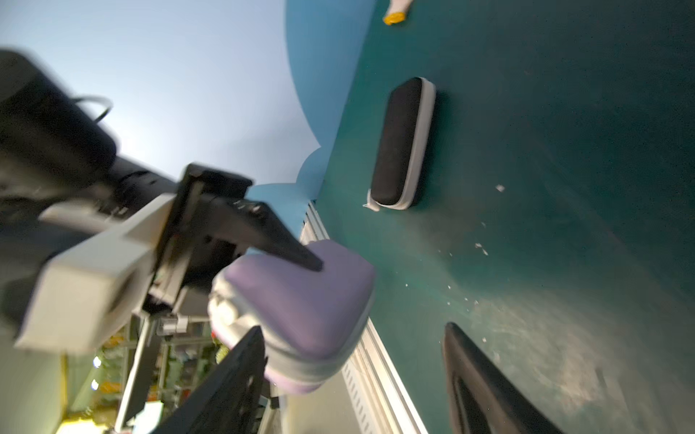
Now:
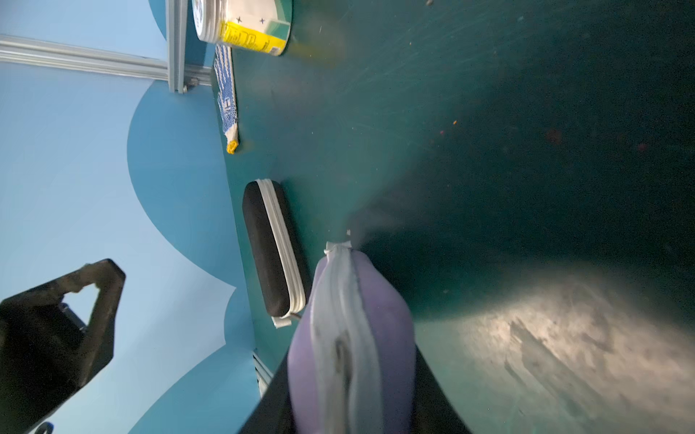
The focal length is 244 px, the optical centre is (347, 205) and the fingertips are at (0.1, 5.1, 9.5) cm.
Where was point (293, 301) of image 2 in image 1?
[401, 201]
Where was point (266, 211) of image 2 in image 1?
[417, 115]
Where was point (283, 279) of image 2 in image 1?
[403, 180]
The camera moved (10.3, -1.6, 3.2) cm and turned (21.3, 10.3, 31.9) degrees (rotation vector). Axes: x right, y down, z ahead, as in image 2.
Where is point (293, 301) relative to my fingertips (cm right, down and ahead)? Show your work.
In image 1: (401, 201)
Lens distortion: small
Corrected for the turn = (401, 201) rotated by (-21.3, -10.3, -31.9) degrees = (374, 272)
Disparity in x = 374 − 293 = 81 px
Pixels from centre = 374 − 347 = 27 px
Depth = (focal length × move right − pixels from centre × move ahead) ÷ disparity = (244 × 10.3 − 27 × 3.2) ÷ 81 = (2513.2 − 86.4) ÷ 81 = 2426.8 ÷ 81 = 30.0 cm
Right of the camera ≈ -6.7 cm
Down from the camera ≈ 10.9 cm
From the fingertips = (right, down, depth) − fingertips = (-6.7, 10.9, 30.0) − (0.1, 5.1, 9.5) = (-6.8, 5.8, 20.5) cm
Would closing now pinch that exact spot? no
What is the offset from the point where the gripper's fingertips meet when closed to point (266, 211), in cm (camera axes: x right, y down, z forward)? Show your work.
In image 1: (417, 115)
Lens distortion: small
Corrected for the turn = (417, 115) rotated by (-21.3, -10.3, -31.9) degrees = (341, 197)
Disparity in x = 341 − 266 = 75 px
Pixels from centre = 341 − 347 = -6 px
Depth = (focal length × move right − pixels from centre × move ahead) ÷ disparity = (244 × 10.3 − (-6) × 3.2) ÷ 75 = (2513.2 − (-19.2)) ÷ 75 = 2532.4 ÷ 75 = 33.8 cm
Right of the camera = (x − centre x) × depth ÷ focal length = (266 − 347) × 33.8 ÷ 244 = -11.2 cm
Down from the camera = (y − centre y) × depth ÷ focal length = (211 − 205) × 33.8 ÷ 244 = 0.8 cm
From the fingertips = (right, down, depth) − fingertips = (-11.2, 0.8, 33.8) − (0.1, 5.1, 9.5) = (-11.3, -4.3, 24.3) cm
Would closing now pinch that exact spot? no
